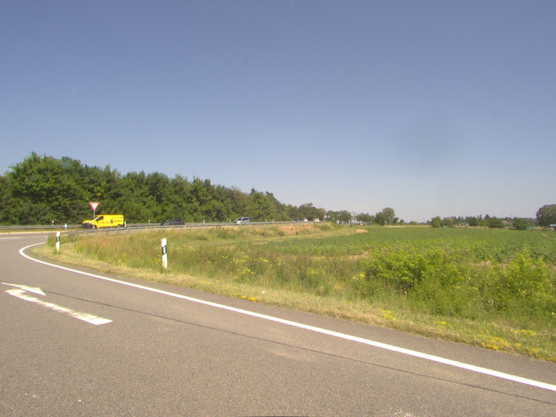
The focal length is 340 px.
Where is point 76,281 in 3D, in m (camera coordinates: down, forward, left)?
(1.74, 8.35, 4.96)

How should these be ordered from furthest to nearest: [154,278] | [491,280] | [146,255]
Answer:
1. [146,255]
2. [154,278]
3. [491,280]

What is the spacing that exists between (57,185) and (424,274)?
53214 mm

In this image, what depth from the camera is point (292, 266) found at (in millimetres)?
10729

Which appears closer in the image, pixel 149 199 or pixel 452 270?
pixel 452 270

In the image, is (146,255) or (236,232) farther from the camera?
(236,232)

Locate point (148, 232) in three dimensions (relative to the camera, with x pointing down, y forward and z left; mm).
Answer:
(2429, 36150, 13767)

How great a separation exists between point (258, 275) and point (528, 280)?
22.5ft

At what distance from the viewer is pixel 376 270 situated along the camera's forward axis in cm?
950

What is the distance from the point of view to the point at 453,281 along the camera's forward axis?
765 cm

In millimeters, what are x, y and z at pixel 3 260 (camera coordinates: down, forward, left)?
(1889, 12912, 10439)

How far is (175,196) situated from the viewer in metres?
66.1

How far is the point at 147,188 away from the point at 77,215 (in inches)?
641

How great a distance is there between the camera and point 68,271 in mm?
10247

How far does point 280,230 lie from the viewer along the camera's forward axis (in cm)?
6886

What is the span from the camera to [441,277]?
829 cm

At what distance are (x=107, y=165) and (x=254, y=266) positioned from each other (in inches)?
2243

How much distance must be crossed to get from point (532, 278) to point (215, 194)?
75067 millimetres

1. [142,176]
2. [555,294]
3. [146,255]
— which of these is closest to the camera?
[555,294]

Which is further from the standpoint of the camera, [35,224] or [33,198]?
[33,198]

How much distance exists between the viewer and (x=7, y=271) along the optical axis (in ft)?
32.8

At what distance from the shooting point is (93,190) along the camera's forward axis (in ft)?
176

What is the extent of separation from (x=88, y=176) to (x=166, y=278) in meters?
54.3
